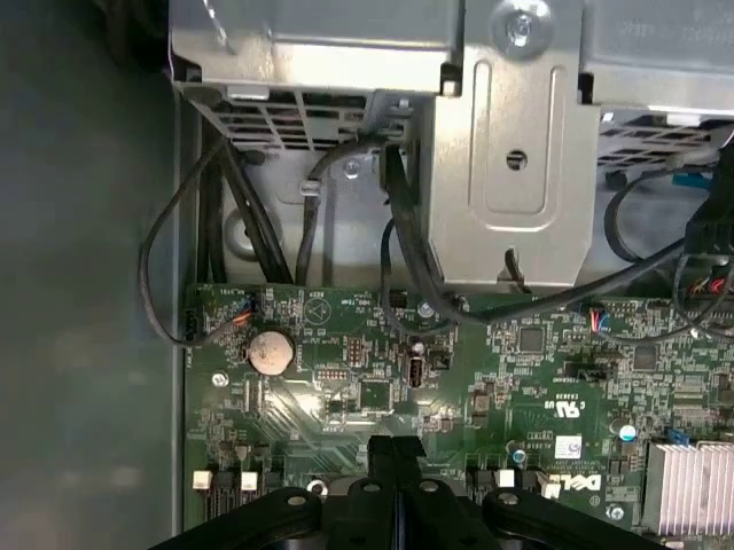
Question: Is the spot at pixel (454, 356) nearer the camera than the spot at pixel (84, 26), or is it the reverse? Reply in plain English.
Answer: The spot at pixel (84, 26).

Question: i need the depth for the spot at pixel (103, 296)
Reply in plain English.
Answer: Approximately 14.1 centimeters.

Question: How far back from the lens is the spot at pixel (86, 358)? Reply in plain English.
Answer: It's roughly 13.1 centimeters from the lens.

